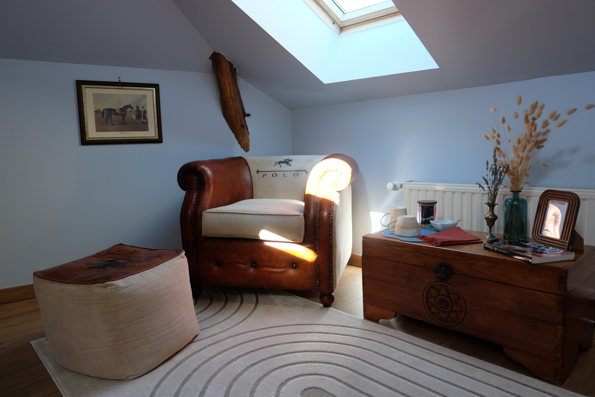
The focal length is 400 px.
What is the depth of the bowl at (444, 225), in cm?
195.8
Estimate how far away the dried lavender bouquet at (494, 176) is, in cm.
175.9
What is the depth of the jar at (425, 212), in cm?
204.6
